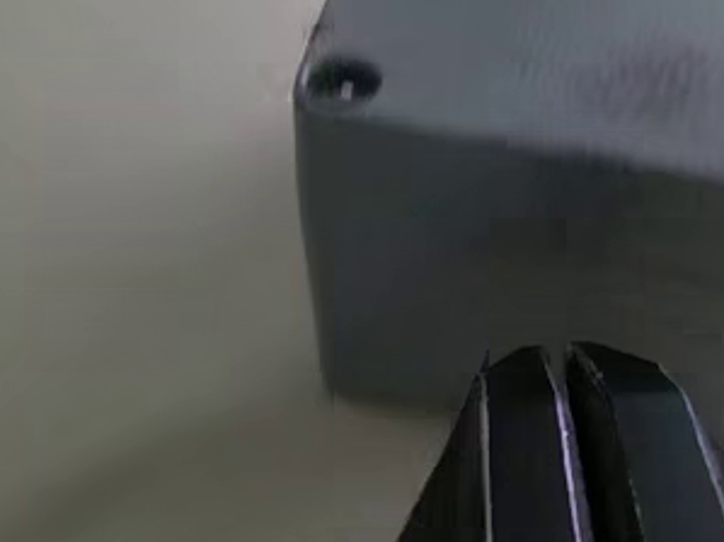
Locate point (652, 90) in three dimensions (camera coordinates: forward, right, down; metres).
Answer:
(0.092, 0.029, -0.018)

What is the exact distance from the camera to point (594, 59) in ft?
0.309

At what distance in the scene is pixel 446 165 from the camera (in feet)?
0.299

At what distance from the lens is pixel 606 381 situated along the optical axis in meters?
0.091

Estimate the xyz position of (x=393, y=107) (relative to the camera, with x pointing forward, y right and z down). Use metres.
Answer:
(0.089, 0.003, -0.015)

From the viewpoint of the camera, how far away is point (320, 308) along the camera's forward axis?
114 mm

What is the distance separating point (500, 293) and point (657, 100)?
0.027m

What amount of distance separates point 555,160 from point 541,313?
0.072 feet

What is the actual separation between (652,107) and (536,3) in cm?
1.8

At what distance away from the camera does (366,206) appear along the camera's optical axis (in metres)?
0.100

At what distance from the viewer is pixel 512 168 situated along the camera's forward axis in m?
0.089

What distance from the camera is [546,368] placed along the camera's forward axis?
9.6cm

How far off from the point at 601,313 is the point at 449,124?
0.029m

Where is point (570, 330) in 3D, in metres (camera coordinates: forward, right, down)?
(0.104, 0.023, 0.007)

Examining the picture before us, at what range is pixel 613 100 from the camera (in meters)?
0.090

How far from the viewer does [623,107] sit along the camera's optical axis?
9.0 centimetres
